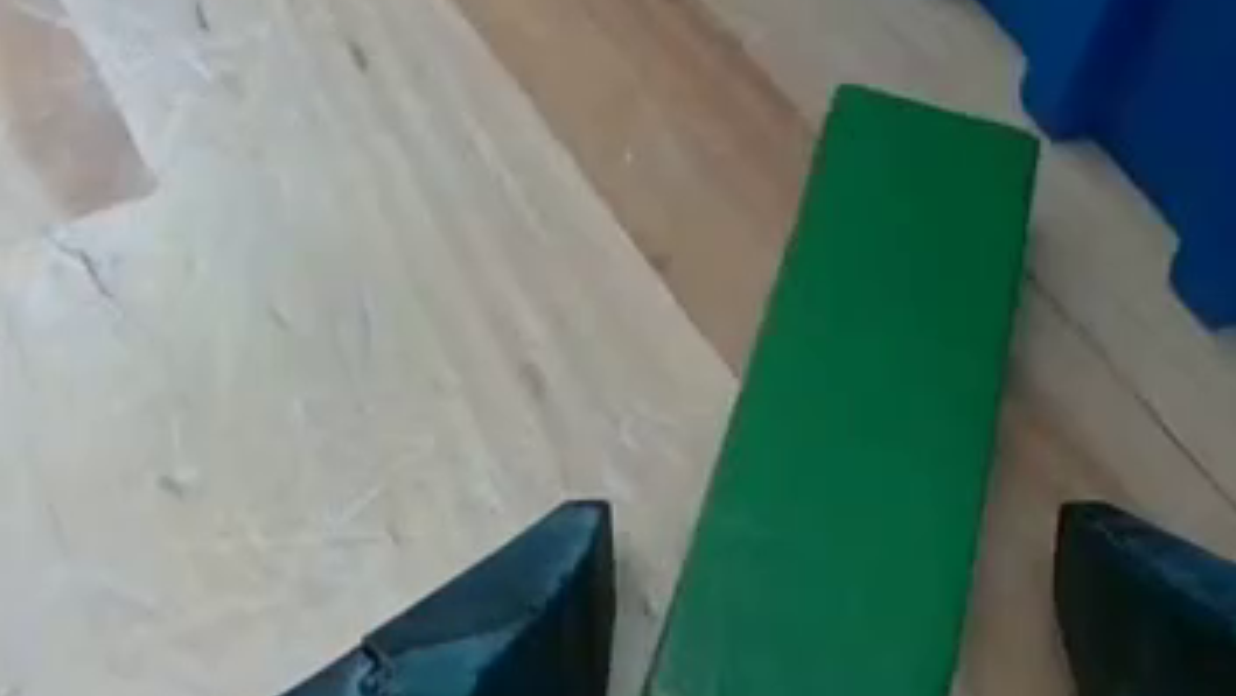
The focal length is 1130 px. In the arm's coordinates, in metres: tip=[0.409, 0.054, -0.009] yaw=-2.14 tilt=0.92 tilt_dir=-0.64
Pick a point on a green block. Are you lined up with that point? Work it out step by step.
Green block: at (845, 435)
Where the gripper would land if lowered straight down: (843, 545)
Gap right in the picture ≈ 0.000 m
Gap up in the picture ≈ 0.008 m
Picture right, in the arm's axes = (cos(yaw), sin(yaw)) = (cos(-2.14), sin(-2.14)) = (-0.539, -0.842)
Picture up, in the arm's axes = (-sin(yaw), cos(yaw)) = (0.842, -0.539)
Move = gap right × picture right + gap up × picture up = 0.000 × (-0.539, -0.842) + 0.008 × (0.842, -0.539) = (0.007, -0.004) m
New position = tip + move = (0.409, 0.054) + (0.007, -0.004) = (0.416, 0.050) m
Length of the move = √(0.007² + (-0.004)²) = 0.008 m
Lined up (within 0.02 m)? 0.008 < 0.02, so yes
